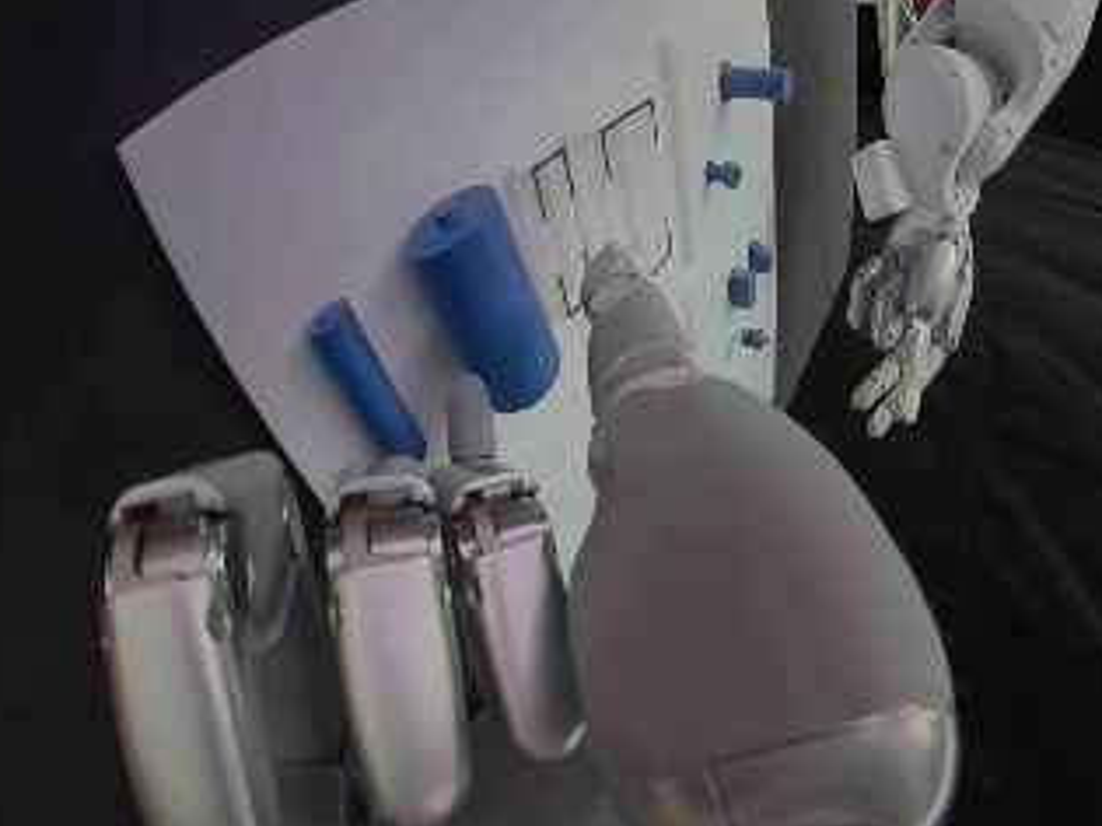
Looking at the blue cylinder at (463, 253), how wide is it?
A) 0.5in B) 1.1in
B

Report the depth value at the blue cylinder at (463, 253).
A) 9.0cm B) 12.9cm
B

